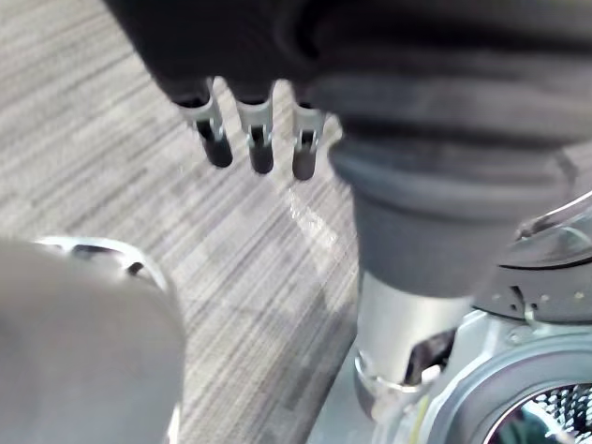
the spot at column 448, row 140 distance from lens (centimeters): 4.7
the spot at column 523, row 269 camera distance (centimeters): 30.1
the spot at column 237, row 155 depth from viewpoint (centimeters): 64.9
distance camera to the spot at column 175, row 158 (centimeters): 59.2
the spot at column 412, row 379 depth (from camera) (centimeters): 12.1
